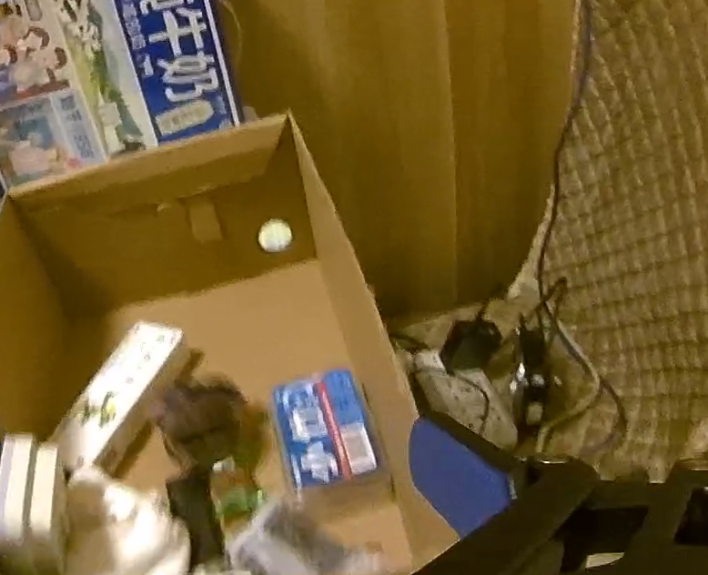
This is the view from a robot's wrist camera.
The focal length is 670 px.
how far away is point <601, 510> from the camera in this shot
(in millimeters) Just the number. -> 83
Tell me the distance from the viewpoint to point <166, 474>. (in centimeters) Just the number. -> 40.1
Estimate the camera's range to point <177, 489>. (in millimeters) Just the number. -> 372
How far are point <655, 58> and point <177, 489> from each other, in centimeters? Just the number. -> 60.6
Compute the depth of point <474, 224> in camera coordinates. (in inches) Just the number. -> 39.7
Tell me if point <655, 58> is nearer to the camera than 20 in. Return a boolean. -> false
